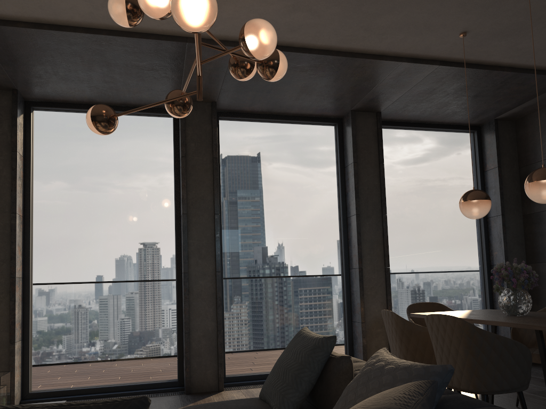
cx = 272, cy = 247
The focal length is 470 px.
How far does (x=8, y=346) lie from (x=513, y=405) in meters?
4.44

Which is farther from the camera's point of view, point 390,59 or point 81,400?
point 81,400

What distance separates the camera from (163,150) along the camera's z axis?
5.11 metres

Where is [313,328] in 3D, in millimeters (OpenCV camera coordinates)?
(456, 922, 5336)

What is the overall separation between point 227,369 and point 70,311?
172cm

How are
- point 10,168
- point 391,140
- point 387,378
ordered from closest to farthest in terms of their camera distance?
point 387,378 → point 10,168 → point 391,140

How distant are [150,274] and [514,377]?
3541 mm

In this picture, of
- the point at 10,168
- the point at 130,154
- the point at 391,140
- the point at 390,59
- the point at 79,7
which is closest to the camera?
the point at 79,7

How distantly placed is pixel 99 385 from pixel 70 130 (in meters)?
2.64

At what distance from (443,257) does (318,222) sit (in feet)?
5.49

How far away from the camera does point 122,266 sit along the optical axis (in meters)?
4.90

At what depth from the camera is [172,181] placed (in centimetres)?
510

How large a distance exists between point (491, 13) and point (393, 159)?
2.30 meters

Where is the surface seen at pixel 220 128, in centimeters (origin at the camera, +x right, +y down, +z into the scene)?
(-59, -134, 528)

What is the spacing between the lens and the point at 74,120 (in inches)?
193

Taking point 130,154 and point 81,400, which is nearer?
point 81,400

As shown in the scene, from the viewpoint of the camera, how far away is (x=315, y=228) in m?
5.45

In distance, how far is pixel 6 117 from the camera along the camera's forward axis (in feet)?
14.8

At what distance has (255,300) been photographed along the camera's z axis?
17.1ft

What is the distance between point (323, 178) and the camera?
5.53 m

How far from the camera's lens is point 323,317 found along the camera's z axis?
5.38m

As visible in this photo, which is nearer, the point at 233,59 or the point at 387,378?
the point at 387,378

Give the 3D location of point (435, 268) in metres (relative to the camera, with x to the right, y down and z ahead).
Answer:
(2.00, 0.26, 5.78)
